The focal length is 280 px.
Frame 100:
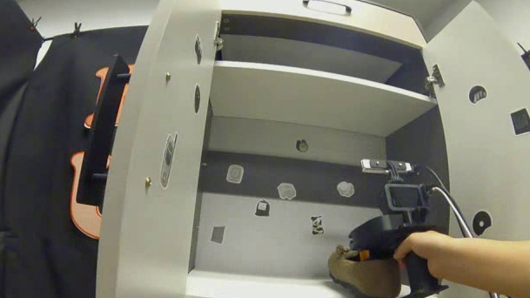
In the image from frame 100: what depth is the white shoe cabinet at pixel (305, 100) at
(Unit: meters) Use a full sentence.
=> From the lens, the white shoe cabinet at pixel (305, 100) is about 0.672 m away.
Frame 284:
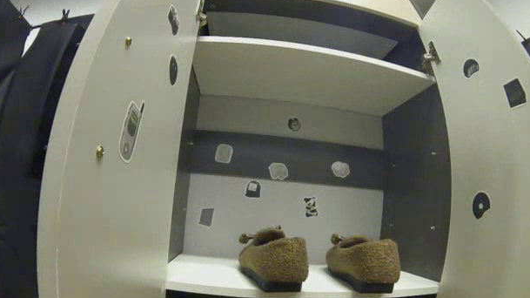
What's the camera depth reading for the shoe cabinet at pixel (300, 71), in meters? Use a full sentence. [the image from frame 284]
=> The shoe cabinet at pixel (300, 71) sits 0.596 m from the camera.
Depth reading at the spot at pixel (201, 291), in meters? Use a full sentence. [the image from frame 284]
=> Along the camera's viewing axis, the spot at pixel (201, 291) is 0.353 m out.
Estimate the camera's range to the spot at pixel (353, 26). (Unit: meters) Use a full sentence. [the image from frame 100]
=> The spot at pixel (353, 26) lies at roughly 0.602 m from the camera.
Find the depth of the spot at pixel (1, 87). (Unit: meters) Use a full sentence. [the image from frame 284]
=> The camera depth at the spot at pixel (1, 87) is 0.676 m.
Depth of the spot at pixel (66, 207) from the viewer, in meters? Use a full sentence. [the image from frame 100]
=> The camera depth at the spot at pixel (66, 207) is 0.757 m.
